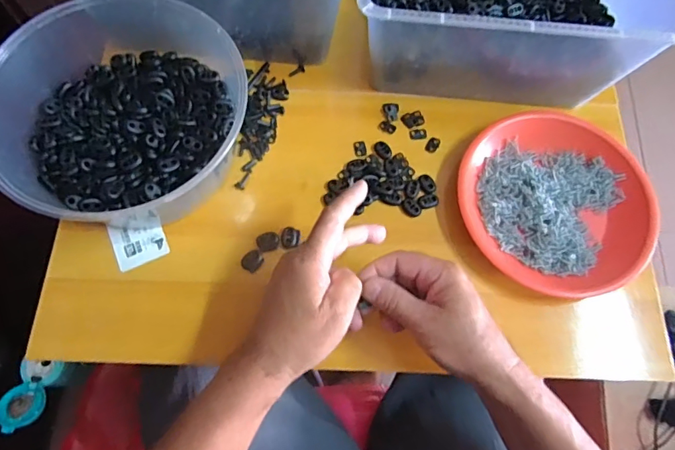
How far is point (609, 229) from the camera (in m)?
0.447
